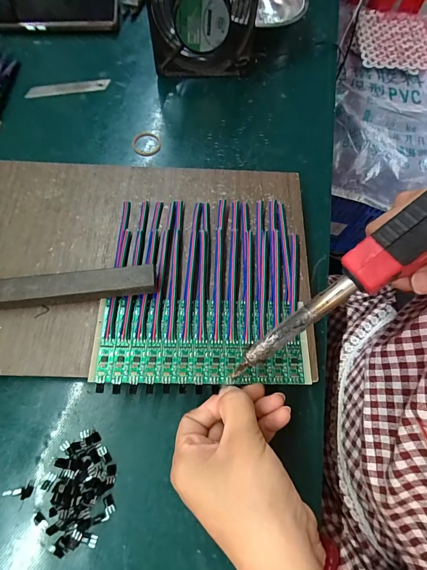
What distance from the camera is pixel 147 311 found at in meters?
0.252

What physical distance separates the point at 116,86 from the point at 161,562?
481 mm

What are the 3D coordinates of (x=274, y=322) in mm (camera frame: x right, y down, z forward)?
(50, 30, 253)

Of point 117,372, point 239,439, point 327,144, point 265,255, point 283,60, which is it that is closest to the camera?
point 239,439

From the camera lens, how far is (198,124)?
0.375 meters

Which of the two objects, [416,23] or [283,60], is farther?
[416,23]

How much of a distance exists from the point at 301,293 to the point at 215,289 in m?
0.072

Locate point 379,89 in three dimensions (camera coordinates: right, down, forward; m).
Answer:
(0.456, -0.536, 0.862)

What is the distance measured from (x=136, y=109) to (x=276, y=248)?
0.256 meters

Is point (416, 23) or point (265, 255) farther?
point (416, 23)

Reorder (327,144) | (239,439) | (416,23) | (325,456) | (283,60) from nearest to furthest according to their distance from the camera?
(239,439), (325,456), (327,144), (283,60), (416,23)

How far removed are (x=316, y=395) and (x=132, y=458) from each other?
155mm

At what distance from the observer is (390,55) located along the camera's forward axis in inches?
36.05

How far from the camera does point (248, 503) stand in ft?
0.529

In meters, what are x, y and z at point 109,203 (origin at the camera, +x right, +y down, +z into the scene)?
(-0.097, -0.076, 0.292)

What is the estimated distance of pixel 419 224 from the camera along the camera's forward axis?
0.173 m

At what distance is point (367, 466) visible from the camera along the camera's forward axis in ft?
0.805

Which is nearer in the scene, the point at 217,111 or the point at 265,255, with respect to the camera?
the point at 265,255

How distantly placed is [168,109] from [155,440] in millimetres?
362

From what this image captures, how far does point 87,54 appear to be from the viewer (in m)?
0.408

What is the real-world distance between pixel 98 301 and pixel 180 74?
0.318m

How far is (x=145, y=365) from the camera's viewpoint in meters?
0.237

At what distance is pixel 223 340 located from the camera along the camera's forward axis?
24.5cm
